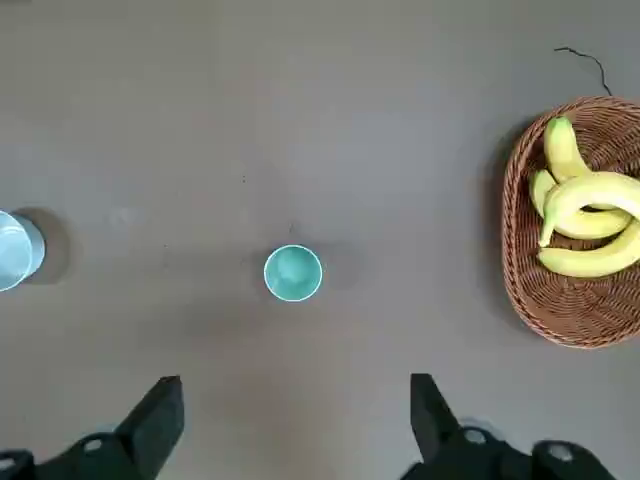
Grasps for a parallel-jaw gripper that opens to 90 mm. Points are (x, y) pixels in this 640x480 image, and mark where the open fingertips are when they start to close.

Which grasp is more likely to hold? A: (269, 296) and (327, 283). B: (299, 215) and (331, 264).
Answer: A

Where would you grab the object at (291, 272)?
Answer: [[285, 302], [326, 262]]

